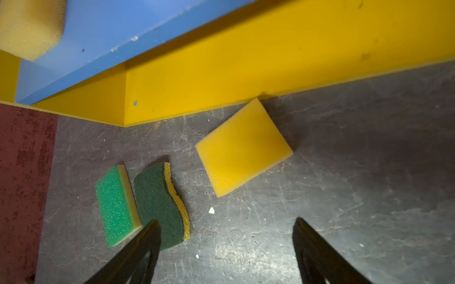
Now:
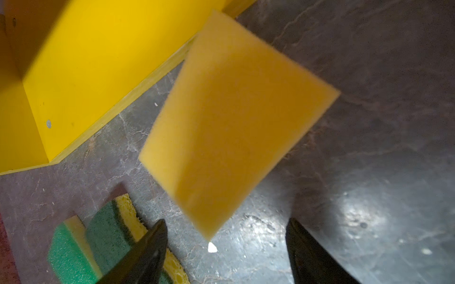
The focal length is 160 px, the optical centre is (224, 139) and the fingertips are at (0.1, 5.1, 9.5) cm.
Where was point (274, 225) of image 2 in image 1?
[251, 207]
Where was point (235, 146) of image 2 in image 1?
[247, 157]
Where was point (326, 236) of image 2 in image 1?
[275, 219]
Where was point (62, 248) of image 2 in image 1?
[111, 181]
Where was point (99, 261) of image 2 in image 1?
[140, 195]
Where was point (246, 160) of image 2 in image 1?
[249, 165]
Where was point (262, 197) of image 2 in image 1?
[250, 190]
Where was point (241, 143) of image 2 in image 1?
[250, 157]
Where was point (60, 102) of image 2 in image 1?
[149, 94]
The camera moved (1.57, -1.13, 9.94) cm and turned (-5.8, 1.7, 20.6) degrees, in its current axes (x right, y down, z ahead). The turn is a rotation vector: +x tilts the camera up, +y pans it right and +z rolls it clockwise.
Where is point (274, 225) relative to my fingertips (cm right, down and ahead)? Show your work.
In image 1: (251, 207)
Lens distortion: small
With the camera's turn undone = (251, 207) rotated by (5.8, -1.7, -20.6) degrees = (264, 176)
Parallax in y = 176 − 225 = -49 px
Pixels from centre = 176 − 139 = 37 px
Depth = (focal length × move down − pixels from centre × move ahead) / parallax = (160 × (-1.13) − 37 × 9.94) / (-49) = (-180.8 − 367.78) / (-49) = -548.58 / (-49) = 11.2 cm
Right of the camera ≈ 3.5 cm
Down from the camera ≈ 5.7 cm
Offset = (right, down, depth) − fingertips = (3.5, 5.7, 11.2) − (0.1, 5.1, 9.5) = (3.4, 0.6, 1.7) cm
If I closed now, would that point be between the fingertips? maybe
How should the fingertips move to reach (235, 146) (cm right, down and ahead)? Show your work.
In image 1: (247, 157)
Lens distortion: small, but non-square pixels can throw off triangulation
Estimated depth ≈ 8.0 cm
Right of the camera = (x − centre x) × depth / focal length = (235 − 224) × 8.0 / 160 = 0.6 cm
Down from the camera = (y − centre y) × depth / focal length = (146 − 139) × 8.0 / 160 = 0.3 cm
Offset = (right, down, depth) − fingertips = (0.6, 0.3, 8.0) − (0.1, 5.1, 9.5) = (0.5, -4.8, -1.5) cm
If I closed now, would that point be between the fingertips? no
